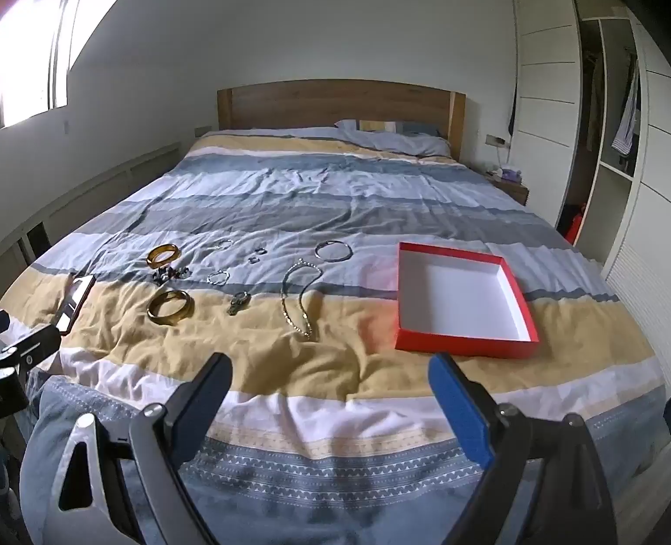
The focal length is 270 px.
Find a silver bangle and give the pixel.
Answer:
(333, 250)

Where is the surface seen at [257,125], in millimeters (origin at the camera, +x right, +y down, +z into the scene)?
(-570, -1099, 1725)

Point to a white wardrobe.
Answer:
(548, 117)

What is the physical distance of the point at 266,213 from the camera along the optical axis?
0.637 m

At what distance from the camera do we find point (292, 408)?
0.807 feet

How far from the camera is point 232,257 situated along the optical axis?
0.471m

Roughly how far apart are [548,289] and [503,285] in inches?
4.54

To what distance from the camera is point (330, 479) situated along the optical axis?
7.13 inches

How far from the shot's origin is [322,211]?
2.159ft

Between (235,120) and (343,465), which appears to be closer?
(343,465)

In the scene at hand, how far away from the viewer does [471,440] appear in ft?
0.215

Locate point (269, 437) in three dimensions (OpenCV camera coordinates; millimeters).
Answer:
(-61, 154, 211)

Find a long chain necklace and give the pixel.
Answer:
(300, 296)

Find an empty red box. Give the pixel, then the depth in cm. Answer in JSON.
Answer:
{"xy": [460, 300], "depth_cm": 39.2}

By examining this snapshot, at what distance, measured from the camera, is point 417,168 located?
45.86 inches

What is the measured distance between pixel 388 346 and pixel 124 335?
1.235ft

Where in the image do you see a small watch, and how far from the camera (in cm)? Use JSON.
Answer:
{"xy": [238, 302], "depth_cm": 37.2}

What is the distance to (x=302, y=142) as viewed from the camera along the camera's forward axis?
56.05 inches

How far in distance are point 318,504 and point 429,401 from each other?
154mm

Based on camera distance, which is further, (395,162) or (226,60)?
(226,60)

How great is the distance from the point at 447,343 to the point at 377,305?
121mm

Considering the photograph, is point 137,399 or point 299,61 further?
point 299,61
